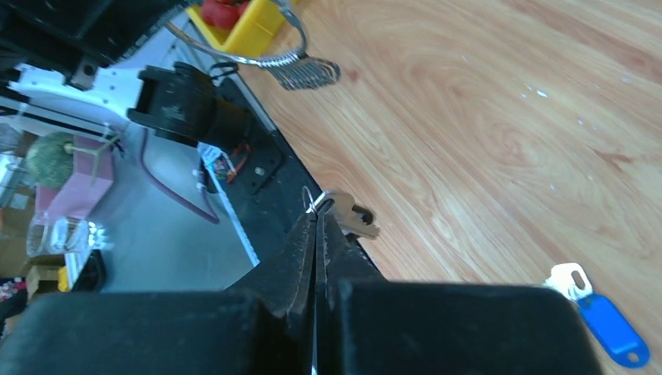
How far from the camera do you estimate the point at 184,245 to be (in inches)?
22.34

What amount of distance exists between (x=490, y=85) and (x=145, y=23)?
28.5 cm

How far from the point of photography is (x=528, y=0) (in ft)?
1.115

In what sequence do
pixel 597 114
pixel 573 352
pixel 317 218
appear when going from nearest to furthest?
pixel 573 352
pixel 317 218
pixel 597 114

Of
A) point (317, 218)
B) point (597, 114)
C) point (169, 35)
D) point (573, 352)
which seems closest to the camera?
point (573, 352)

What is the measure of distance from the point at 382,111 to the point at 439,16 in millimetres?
110

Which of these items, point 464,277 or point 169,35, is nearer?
point 464,277

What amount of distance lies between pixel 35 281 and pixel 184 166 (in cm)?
255.8

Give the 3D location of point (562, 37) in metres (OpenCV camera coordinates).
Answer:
(0.191, -0.124, 0.318)

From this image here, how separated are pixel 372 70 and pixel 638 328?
31.9cm

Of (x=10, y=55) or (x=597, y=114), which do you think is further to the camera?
(x=597, y=114)

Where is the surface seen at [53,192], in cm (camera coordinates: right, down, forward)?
(-55.1, 1.1, 73.7)

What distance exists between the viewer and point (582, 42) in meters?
0.309

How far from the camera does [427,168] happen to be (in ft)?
1.207

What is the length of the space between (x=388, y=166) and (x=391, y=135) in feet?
0.106

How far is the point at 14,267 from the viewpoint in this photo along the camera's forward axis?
95.81 inches

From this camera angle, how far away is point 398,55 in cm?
41.1

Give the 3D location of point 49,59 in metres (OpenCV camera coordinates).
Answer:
(-0.147, -0.067, 0.191)

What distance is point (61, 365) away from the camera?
0.030 metres

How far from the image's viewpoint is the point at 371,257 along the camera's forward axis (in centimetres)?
38.7

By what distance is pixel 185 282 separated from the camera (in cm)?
55.0

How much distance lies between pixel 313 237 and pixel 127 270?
0.651m

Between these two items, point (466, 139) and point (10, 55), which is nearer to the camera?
point (10, 55)
